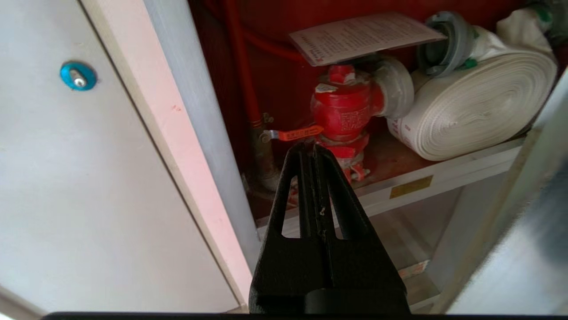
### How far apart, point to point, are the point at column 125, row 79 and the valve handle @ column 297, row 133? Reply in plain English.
The vector from the point at column 125, row 79 to the valve handle @ column 297, row 133 has a length of 32.0 cm.

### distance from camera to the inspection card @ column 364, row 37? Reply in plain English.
The range from the camera to the inspection card @ column 364, row 37 is 42.1 cm.

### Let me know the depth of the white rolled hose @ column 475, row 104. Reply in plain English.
The camera is separated from the white rolled hose @ column 475, row 104 by 54.4 cm.

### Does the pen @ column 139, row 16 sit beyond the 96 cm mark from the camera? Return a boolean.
The camera can't see the pen from here.

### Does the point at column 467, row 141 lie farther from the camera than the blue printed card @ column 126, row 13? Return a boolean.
I can't answer that: there isn't a blue printed card in the photo.

